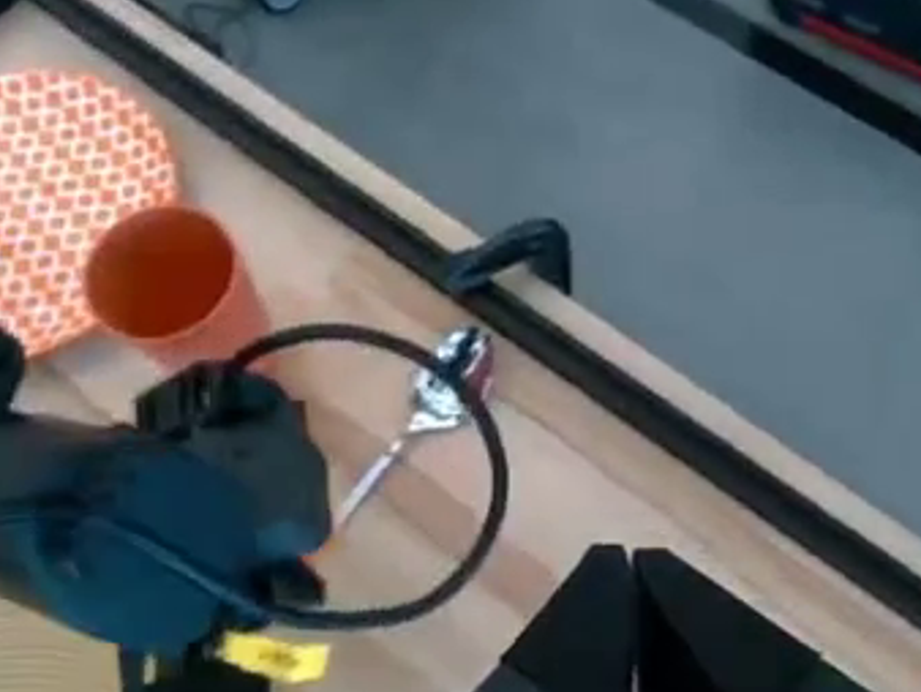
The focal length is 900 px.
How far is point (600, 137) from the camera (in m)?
1.57
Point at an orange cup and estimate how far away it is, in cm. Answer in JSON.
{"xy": [173, 298], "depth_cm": 49.5}
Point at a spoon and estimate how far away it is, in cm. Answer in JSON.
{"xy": [464, 350], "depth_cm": 52.8}
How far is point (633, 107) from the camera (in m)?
1.59
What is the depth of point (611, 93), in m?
1.60
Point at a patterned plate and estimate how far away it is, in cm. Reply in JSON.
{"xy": [28, 159], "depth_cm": 58.0}
